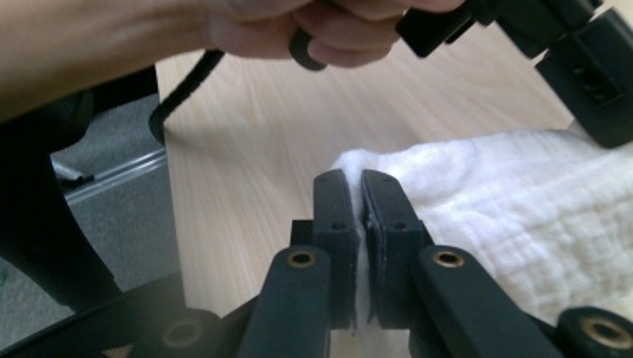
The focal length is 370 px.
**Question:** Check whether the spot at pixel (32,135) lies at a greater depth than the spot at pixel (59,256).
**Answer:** nope

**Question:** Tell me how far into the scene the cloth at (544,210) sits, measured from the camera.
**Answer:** approximately 0.106m

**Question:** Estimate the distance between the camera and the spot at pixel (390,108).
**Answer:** approximately 0.270m

